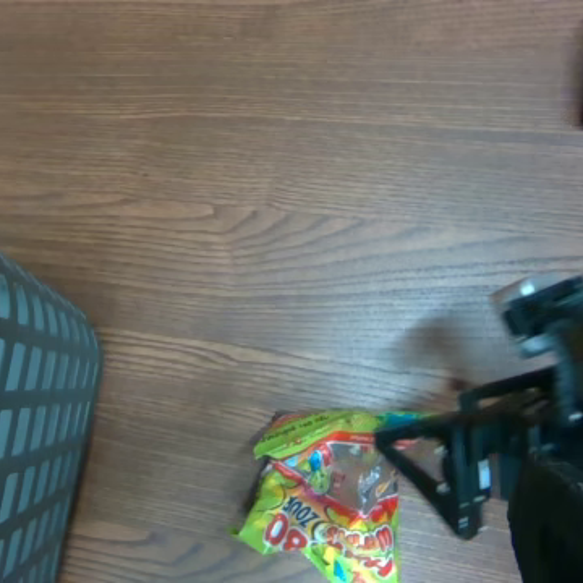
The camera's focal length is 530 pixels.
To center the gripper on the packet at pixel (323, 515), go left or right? I'm going with right.
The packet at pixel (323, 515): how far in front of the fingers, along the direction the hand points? 204 mm more.
